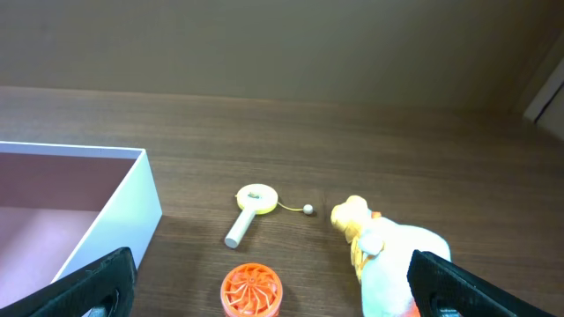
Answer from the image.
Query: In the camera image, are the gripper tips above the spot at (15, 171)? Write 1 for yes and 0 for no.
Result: 0.
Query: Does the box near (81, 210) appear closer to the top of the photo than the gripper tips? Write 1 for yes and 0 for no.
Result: 1.
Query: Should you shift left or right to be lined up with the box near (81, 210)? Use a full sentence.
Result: To line up with the box near (81, 210), the gripper must shift left.
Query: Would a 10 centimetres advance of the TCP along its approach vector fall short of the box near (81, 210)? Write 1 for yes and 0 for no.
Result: 1
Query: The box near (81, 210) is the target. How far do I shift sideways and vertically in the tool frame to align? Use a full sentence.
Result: It's 23.2 centimetres to the left and 12.3 centimetres down in the gripper's frame.
